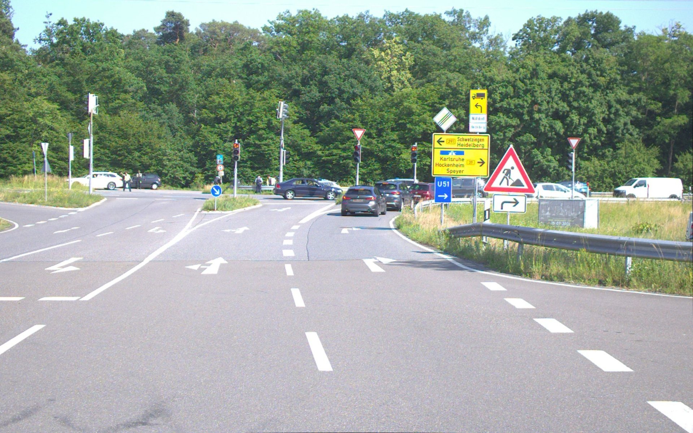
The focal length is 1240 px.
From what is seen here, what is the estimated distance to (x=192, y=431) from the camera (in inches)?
308

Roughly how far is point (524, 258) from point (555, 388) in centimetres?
1348

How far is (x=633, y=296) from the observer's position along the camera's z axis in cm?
1796

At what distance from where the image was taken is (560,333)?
13.3 metres

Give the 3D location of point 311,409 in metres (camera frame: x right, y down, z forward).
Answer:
(-0.23, 1.36, 8.57)

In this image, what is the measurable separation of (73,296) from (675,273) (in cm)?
926

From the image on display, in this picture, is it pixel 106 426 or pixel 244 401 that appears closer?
pixel 106 426

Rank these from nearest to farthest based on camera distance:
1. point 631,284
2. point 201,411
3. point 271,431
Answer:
point 271,431, point 201,411, point 631,284

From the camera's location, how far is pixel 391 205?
2328 inches

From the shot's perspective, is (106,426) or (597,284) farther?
(597,284)

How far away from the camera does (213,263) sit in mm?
25006

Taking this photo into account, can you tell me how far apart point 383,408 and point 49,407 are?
232 centimetres

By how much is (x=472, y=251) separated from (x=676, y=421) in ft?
62.5

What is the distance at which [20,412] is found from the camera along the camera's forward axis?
846 cm

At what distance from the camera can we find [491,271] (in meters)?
22.8

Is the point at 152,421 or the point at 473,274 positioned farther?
the point at 473,274

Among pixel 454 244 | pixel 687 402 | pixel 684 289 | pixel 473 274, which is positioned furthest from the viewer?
pixel 454 244

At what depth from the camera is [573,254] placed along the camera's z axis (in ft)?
73.7

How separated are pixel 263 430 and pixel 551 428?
6.10 ft

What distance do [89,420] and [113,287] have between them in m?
11.0

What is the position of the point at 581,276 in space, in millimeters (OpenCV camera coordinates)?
(3963, 1062, 20669)

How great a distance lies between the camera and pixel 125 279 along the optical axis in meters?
20.7

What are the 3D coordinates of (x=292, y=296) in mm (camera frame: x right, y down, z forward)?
(-738, 1206, 17769)
